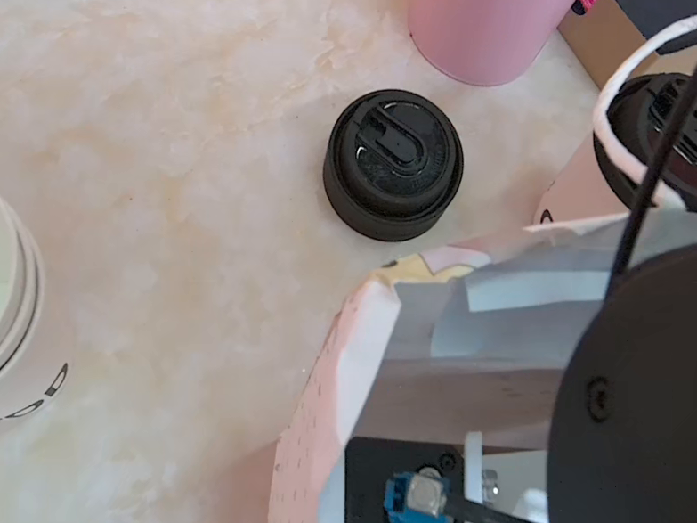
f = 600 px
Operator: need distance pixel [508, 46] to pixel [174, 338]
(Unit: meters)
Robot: 0.293 metres.
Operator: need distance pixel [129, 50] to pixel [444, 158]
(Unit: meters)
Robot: 0.234 metres.
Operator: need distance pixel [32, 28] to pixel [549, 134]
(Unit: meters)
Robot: 0.383 metres.
